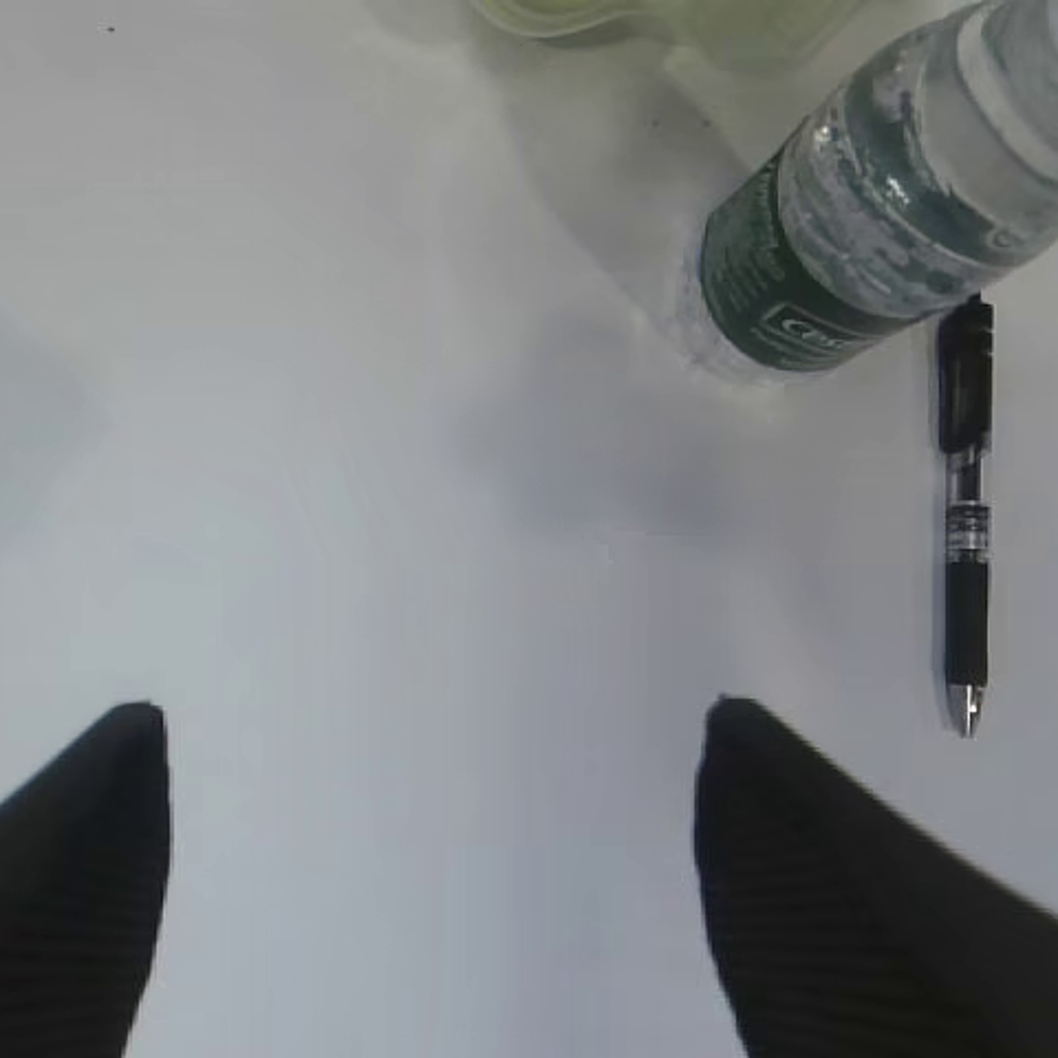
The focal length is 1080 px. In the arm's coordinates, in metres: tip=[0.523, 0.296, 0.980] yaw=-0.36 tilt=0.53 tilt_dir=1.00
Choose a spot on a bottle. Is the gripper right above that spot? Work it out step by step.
Bottle: pixel (966, 148)
Going straight down, the gripper lands at: (338, 699)
Offset right in the image ≈ 0.118 m
Offset up in the image ≈ 0.117 m
Image right, in the arm's axes = (cos(yaw), sin(yaw)) = (cos(-0.36), sin(-0.36)) = (0.936, -0.352)
Image up, in the arm's axes = (-sin(yaw), cos(yaw)) = (0.352, 0.936)
Move = offset right × image right + offset up × image up = 0.118 × (0.936, -0.352) + 0.117 × (0.352, 0.936) = (0.152, 0.068) m
New position = tip + move = (0.523, 0.296) + (0.152, 0.068) = (0.675, 0.364) m
Distance to move = √(0.152² + 0.068²) = 0.167 m
Lined up (within 0.02 m)? 0.167 ≥ 0.02, so no
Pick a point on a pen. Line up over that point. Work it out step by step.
Pen: pixel (966, 331)
Going straight down, the gripper lands at: (338, 699)
Offset right in the image ≈ 0.200 m
Offset up in the image ≈ 0.120 m
Image right, in the arm's axes = (cos(yaw), sin(yaw)) = (cos(-0.36), sin(-0.36)) = (0.936, -0.352)
Image up, in the arm's axes = (-sin(yaw), cos(yaw)) = (0.352, 0.936)
Move = offset right × image right + offset up × image up = 0.200 × (0.936, -0.352) + 0.120 × (0.352, 0.936) = (0.229, 0.042) m
New position = tip + move = (0.523, 0.296) + (0.229, 0.042) = (0.752, 0.338) m
Distance to move = √(0.229² + 0.042²) = 0.233 m
Lined up before the move (within 0.02 m)? 0.233 ≥ 0.02, so no
